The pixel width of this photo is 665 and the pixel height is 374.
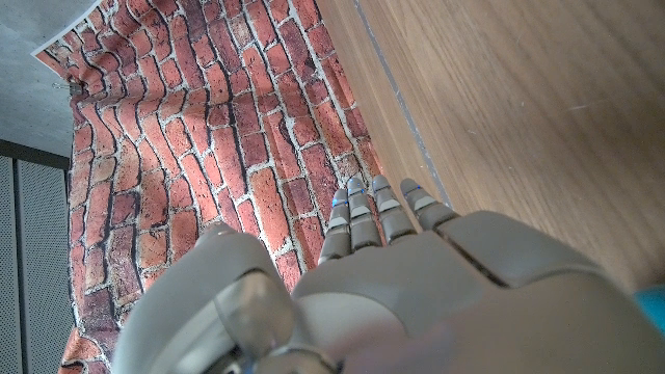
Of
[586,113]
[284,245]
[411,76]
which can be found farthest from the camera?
[284,245]

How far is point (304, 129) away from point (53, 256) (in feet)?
4.544

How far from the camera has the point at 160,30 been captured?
79.0cm

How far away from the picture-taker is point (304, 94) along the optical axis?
26.40 inches

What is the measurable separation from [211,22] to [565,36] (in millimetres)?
954

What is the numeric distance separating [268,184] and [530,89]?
49.3cm

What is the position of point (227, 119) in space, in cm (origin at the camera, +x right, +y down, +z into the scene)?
(-27.2, -18.2, 62.7)

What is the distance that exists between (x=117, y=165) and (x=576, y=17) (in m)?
0.947

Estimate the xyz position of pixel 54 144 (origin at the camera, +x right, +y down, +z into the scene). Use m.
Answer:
(-1.395, -0.227, 1.183)

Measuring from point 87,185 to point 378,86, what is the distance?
838mm

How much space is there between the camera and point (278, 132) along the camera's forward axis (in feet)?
1.975

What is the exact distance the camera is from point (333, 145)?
0.580m

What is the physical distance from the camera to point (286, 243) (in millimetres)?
505

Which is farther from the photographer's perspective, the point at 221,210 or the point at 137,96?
the point at 137,96

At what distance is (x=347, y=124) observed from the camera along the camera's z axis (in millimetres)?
613

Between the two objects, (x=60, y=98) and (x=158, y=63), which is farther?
(x=60, y=98)

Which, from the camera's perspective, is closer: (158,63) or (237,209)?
(237,209)

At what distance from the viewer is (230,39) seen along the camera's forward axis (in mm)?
748

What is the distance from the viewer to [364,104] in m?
0.530

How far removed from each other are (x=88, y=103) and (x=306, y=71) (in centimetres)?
71.5

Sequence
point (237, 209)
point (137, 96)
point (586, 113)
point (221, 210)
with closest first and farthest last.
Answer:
point (586, 113)
point (237, 209)
point (221, 210)
point (137, 96)

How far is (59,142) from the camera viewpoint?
3.908 feet

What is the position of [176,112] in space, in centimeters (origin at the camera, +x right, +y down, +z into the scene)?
(-42.9, -21.0, 65.6)
